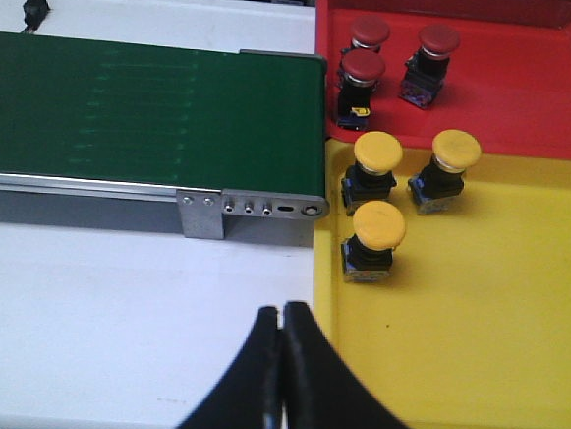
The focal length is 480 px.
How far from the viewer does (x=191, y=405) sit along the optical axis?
0.339 meters

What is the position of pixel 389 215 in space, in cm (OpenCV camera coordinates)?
(7.3, 0.1, 34.2)

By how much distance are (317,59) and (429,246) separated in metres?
0.192

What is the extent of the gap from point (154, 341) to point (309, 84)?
244 millimetres

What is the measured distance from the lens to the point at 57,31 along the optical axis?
21.05 inches

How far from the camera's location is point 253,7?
58.0 cm

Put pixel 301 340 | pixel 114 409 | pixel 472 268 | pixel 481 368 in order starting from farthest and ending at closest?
pixel 472 268
pixel 481 368
pixel 114 409
pixel 301 340

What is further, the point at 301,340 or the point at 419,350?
the point at 419,350

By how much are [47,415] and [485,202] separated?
0.391 meters

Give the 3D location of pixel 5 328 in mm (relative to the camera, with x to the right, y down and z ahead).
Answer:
(-206, 83, 358)

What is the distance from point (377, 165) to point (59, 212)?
0.270m

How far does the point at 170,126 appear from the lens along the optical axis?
0.381 m

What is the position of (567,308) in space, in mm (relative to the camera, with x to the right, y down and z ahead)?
(226, 75, 395)

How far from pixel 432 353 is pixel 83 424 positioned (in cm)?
25.2

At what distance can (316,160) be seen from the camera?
1.224 feet

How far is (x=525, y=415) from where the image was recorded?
348 millimetres

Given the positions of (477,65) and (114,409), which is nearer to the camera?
(114,409)

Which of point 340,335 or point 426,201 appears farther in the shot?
point 426,201

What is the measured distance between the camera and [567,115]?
20.20 inches

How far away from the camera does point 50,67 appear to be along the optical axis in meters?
0.403

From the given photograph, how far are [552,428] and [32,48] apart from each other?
502 millimetres

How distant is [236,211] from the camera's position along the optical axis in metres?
0.364

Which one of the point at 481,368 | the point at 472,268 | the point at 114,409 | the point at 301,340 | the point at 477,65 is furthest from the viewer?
the point at 477,65
